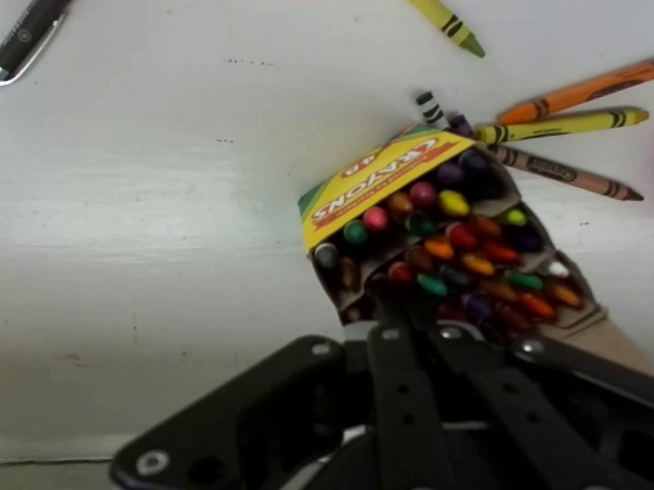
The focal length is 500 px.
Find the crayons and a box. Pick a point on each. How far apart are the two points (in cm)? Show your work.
Crayons: pixel (567, 126), depth ≈ 25.1 cm
Box: pixel (383, 184), depth ≈ 19.2 cm
Gap across the image ≈ 10.8 cm
Depth gap = 25.1 − 19.2 = 5.9 cm
Straight-line distance = √(gap across the image² + depth gap²) = √(10.8² + 5.9²) = 12.3 cm
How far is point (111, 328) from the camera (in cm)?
28.5
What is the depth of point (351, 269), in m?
0.176
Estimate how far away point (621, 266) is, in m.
0.287
